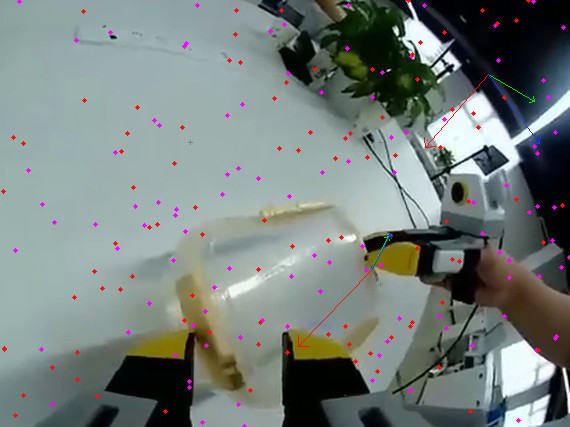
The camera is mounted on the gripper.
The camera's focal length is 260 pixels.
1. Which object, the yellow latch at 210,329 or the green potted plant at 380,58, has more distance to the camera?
green potted plant
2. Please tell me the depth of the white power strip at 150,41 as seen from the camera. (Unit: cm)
27.8
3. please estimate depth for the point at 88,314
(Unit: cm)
12.1
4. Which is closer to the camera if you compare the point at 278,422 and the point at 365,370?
point at 278,422
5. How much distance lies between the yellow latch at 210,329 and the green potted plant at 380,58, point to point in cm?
64.1
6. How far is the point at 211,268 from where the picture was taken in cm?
12.1
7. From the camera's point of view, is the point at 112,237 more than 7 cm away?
Yes.
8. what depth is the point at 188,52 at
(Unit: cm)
32.3
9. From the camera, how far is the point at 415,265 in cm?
21.1
